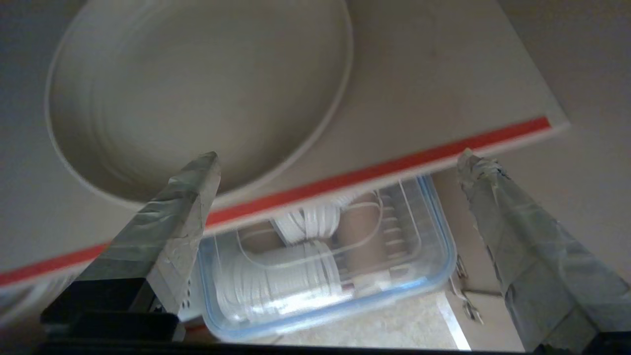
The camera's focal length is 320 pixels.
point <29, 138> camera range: 9.5in
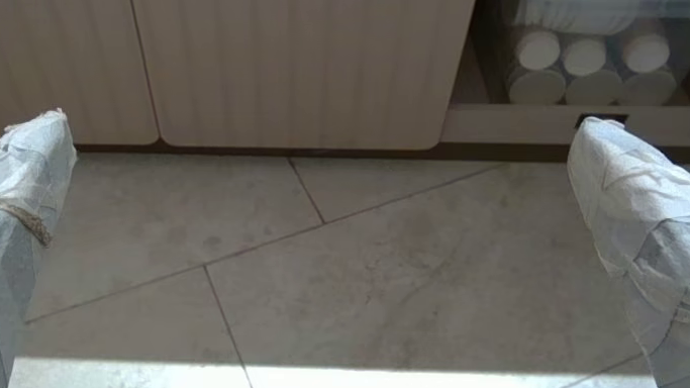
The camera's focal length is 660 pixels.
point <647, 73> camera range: 39.6in
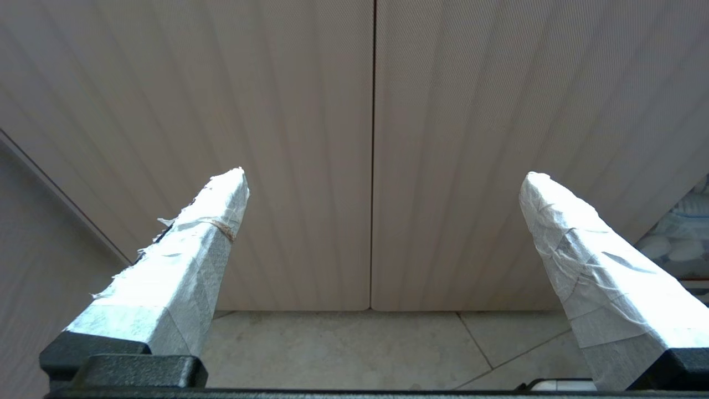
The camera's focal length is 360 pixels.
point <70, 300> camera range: 22.5in
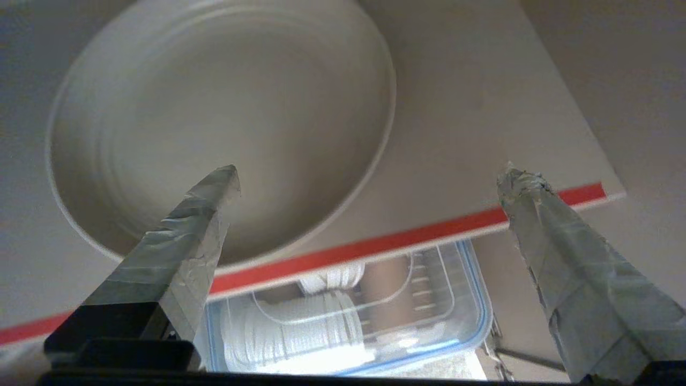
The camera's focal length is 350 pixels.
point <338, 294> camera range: 16.0in
